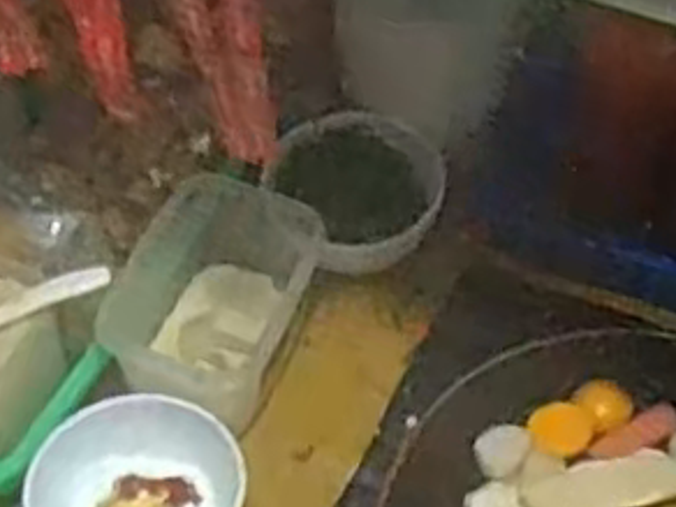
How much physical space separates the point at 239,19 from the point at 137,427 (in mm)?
240

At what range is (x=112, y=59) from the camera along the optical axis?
1.589 feet

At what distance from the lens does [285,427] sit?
652 millimetres

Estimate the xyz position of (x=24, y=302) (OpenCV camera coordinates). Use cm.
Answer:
(-13.8, 2.2, 60.0)

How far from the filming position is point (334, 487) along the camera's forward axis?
637mm

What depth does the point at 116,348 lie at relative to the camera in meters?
0.63

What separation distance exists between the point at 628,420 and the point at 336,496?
0.474ft

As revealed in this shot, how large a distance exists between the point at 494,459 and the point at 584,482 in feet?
0.14

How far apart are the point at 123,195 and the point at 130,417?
0.460ft

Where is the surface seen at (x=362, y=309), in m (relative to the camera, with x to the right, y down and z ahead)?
(0.013, 0.029, 0.700)

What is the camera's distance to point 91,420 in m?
0.61

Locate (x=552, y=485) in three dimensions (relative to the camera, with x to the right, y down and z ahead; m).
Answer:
(0.099, 0.107, 0.606)

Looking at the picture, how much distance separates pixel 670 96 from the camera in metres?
0.72

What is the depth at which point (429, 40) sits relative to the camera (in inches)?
28.29

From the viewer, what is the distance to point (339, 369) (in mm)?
678

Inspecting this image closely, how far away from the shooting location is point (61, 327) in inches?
24.52

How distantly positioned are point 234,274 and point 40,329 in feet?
0.35
